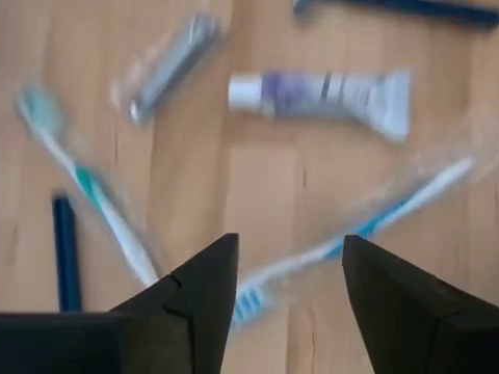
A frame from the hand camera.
> On a slide of this picture viewed from its reverse side, which way from the toothpaste tube at (320, 94) is the teal toothbrush at (92, 197), left or right?
A. right
B. left
A
> Which sideways nudge to the toothpaste tube at (320, 94) is the risky one with the teal toothbrush at (92, 197) nearby, left or right from the camera's view?
A. right
B. left
B
> If the wrapped blue toothbrush at (372, 217) gets towed away from the middle of the image, which side goes last, right or left?
A. right
B. left
B
> Which side edge of the frame is the wrapped blue toothbrush at (372, 217) closest to: left or right?
A. right
B. left
A
